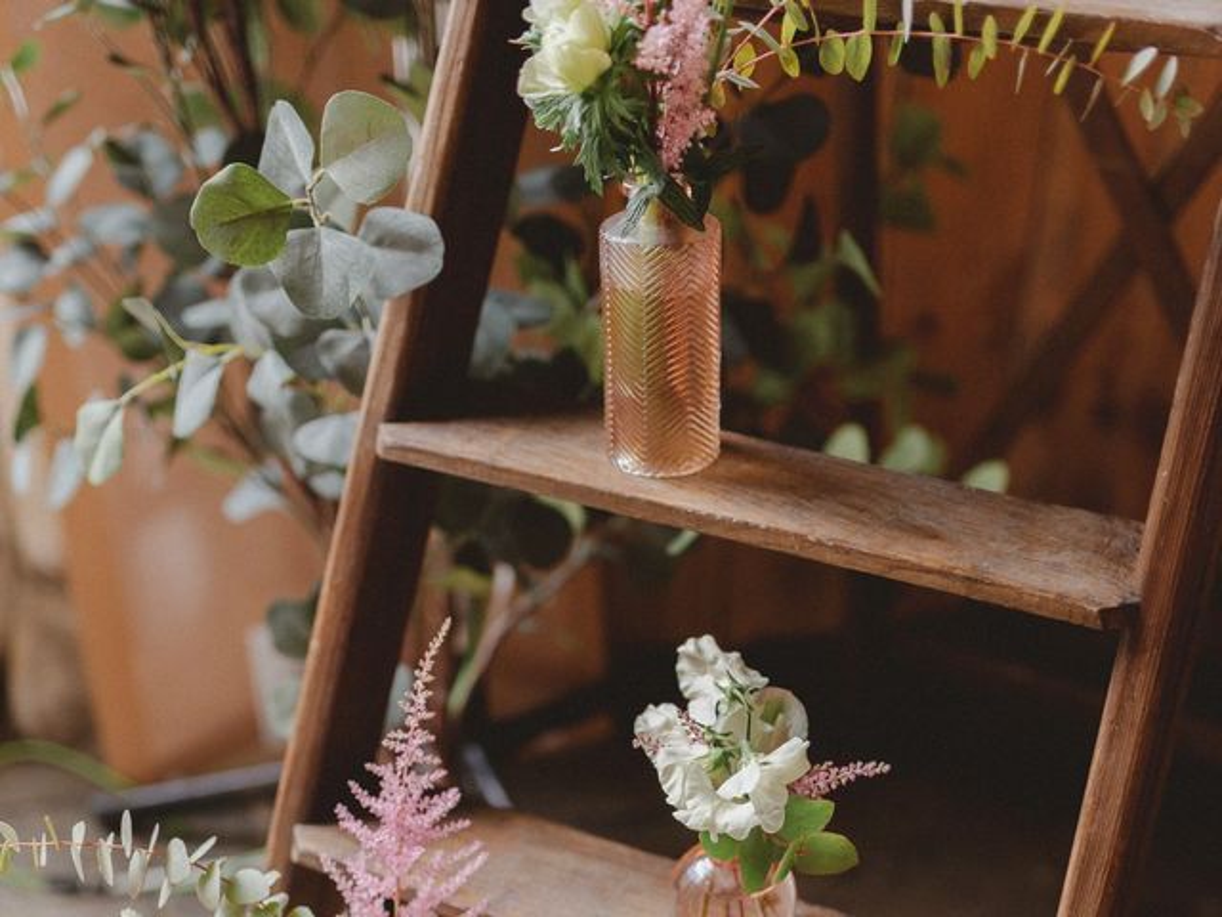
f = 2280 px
- How wide is the amber glass vase seen at x=661, y=342 where the fingers would close on it? (in inches)
- Somewhere near 2.2 in.
- Check the length of the amber glass vase seen at x=661, y=342. (in inches)
- Estimated 5.3 in.
- How far does the camera sit from the amber glass vase seen at x=661, y=342? (in inches)
- The amber glass vase seen at x=661, y=342 sits about 44.5 in away.
- How far is the small flower arrangement seen at x=747, y=770 located from the amber glass vase seen at x=661, y=342? (in inches)
- That's roughly 8.5 in.
- Please report the distance between the lens and the small flower arrangement seen at x=747, y=770. (in inches)
- About 42.4 in.
